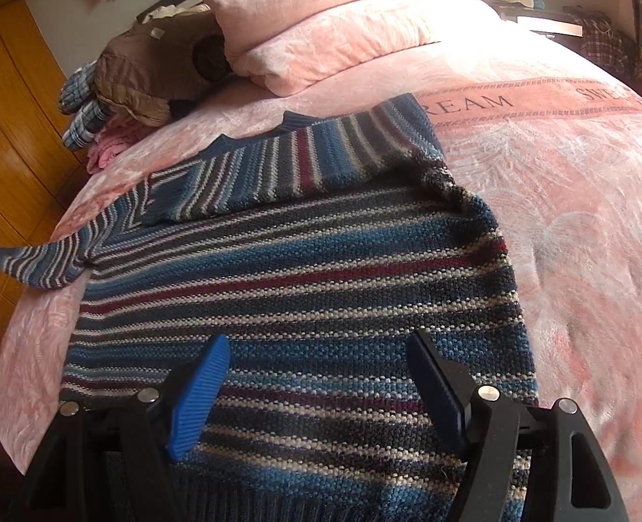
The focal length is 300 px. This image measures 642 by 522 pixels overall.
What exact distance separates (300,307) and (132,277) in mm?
247

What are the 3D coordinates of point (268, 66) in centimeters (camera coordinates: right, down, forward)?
(-10.7, -39.6, 50.8)

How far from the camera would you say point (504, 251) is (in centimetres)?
19.0

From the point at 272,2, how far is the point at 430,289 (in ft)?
1.95

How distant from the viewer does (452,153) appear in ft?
0.98

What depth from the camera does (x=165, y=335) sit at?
25.9 cm

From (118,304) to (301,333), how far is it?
25.3cm

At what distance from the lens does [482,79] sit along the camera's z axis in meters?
0.40

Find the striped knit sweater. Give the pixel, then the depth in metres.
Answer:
[297,292], 0.245 metres

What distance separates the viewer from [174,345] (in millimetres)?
249

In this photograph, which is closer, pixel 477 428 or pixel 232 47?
pixel 477 428

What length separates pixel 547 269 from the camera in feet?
0.62

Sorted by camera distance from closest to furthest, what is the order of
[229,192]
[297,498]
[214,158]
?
[297,498] → [229,192] → [214,158]

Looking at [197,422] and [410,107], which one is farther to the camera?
[410,107]

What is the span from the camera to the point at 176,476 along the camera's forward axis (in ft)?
0.55

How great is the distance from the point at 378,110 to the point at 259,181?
0.18 metres

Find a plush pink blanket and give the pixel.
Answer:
[584, 225]

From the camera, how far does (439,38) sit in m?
0.57

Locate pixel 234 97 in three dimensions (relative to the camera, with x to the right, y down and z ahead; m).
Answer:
(-0.230, -0.433, 0.682)
